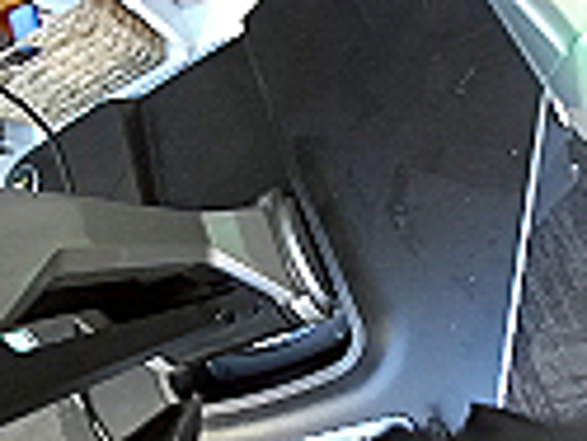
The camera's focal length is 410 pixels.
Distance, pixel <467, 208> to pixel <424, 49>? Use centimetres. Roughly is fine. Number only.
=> 16
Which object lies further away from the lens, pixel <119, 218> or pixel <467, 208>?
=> pixel <467, 208>
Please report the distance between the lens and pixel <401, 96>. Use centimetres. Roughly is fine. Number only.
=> 40
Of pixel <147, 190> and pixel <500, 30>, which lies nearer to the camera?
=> pixel <500, 30>
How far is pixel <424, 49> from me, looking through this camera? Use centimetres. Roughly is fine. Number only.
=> 40
